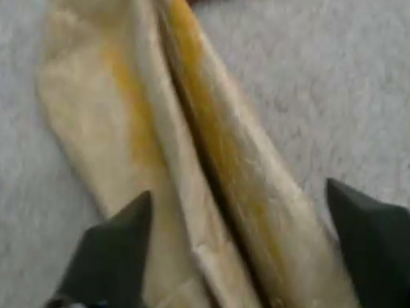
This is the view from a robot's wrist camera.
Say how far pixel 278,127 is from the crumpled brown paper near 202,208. 76 millimeters
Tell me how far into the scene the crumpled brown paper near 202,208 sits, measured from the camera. 119 millimeters
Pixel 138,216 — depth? 110 millimeters
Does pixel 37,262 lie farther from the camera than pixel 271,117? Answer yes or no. No
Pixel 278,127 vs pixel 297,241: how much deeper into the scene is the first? 68 millimeters
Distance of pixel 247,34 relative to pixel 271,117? 36 millimeters
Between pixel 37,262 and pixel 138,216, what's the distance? 47 millimeters
